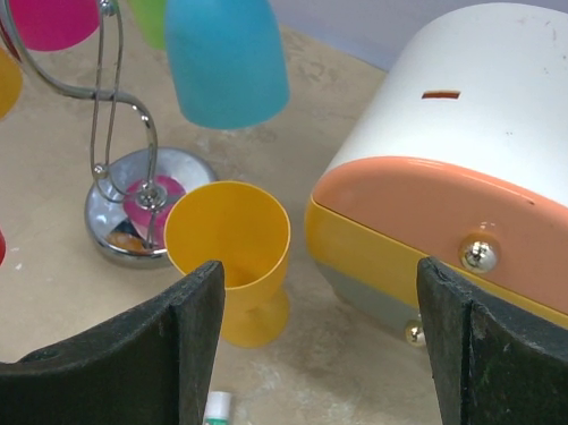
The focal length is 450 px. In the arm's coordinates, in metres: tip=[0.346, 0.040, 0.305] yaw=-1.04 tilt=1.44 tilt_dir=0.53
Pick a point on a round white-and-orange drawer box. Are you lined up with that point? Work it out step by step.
Round white-and-orange drawer box: pixel (506, 155)
Spot straight below the gripper: (306, 407)
Error right in the image ≈ 0.098 m
Error up in the image ≈ 0.083 m
Image right, in the arm's axes = (cos(yaw), sin(yaw)) = (cos(-1.04), sin(-1.04)) = (0.506, -0.862)
Image up, in the arm's axes = (-sin(yaw), cos(yaw)) = (0.862, 0.506)
Move = error right · image right + error up · image up = 0.098 · (0.506, -0.862) + 0.083 · (0.862, 0.506) = (0.121, -0.042) m
Target = tip + move = (0.346, 0.040) + (0.121, -0.042) = (0.467, -0.002) m
Distance to move = √(0.121² + (-0.042)²) = 0.128 m
Lined up (within 0.02 m)? 0.128 ≥ 0.02, so no
